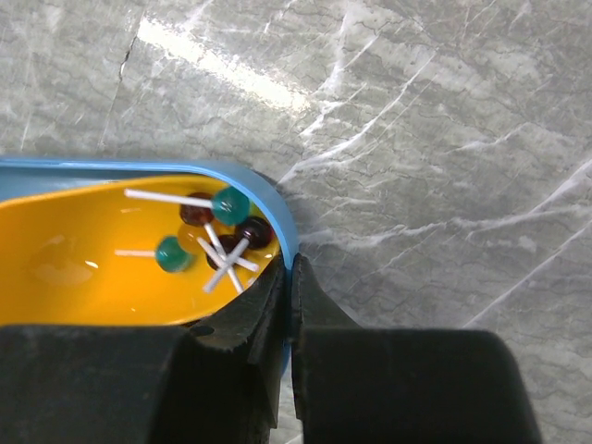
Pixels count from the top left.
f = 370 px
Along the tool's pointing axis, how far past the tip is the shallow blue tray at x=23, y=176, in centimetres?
4.5

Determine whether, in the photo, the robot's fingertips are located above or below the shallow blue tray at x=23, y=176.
below

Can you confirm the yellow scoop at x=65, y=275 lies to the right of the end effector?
nope

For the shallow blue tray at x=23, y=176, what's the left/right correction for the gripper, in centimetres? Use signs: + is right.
-13.0

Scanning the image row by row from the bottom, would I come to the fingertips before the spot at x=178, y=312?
nope

